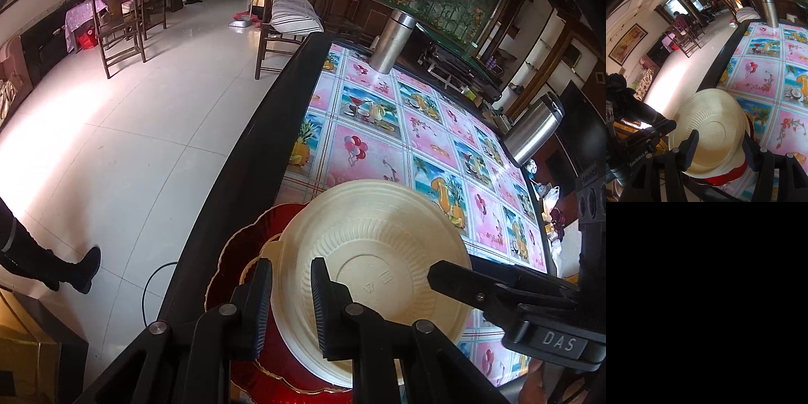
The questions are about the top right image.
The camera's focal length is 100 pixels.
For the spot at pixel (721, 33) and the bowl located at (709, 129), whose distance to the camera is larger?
spot at pixel (721, 33)
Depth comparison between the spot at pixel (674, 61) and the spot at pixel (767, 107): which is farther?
spot at pixel (674, 61)
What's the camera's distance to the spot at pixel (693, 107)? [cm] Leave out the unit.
18.9
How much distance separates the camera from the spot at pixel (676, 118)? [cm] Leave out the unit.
18.8
